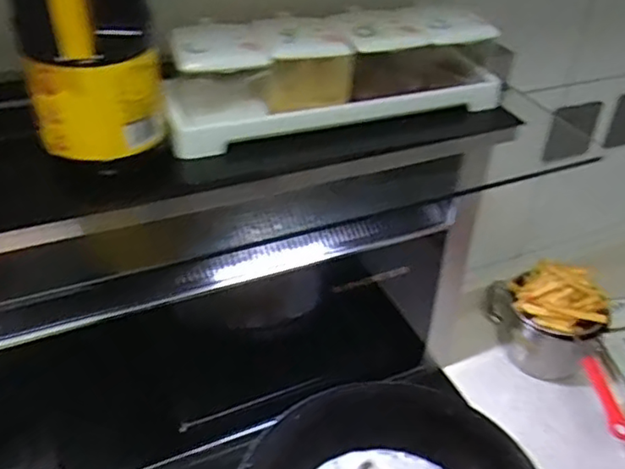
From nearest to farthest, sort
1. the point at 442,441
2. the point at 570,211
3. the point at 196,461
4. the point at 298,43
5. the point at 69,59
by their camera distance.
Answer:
the point at 69,59 < the point at 298,43 < the point at 442,441 < the point at 196,461 < the point at 570,211

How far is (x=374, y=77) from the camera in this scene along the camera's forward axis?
1.853 feet

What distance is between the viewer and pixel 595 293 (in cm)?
85.2

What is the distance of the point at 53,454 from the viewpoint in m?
0.795

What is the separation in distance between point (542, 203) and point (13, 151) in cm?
80.0

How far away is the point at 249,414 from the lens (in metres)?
0.855

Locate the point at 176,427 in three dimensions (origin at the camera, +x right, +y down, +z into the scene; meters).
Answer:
(-0.176, 0.250, 0.833)

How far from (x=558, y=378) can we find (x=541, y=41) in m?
0.566

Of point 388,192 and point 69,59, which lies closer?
point 69,59

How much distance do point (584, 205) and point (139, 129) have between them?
0.820m

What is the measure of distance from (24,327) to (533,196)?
76.5 centimetres

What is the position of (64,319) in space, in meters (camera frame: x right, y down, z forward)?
(-0.235, 0.081, 0.616)

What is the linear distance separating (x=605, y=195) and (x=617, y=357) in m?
0.281

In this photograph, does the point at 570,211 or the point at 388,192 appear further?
the point at 570,211

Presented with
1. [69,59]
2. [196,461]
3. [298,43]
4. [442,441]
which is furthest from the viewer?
[196,461]

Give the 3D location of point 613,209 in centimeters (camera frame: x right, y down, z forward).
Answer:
(52.6, -4.4, 107.0)

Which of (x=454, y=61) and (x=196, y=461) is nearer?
(x=454, y=61)

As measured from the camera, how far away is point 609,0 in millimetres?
835

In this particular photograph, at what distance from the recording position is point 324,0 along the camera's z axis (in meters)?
0.613

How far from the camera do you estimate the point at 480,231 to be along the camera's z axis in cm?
108.1

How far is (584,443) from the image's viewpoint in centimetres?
81.1

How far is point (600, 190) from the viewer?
1032 millimetres

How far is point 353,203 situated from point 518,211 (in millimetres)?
443
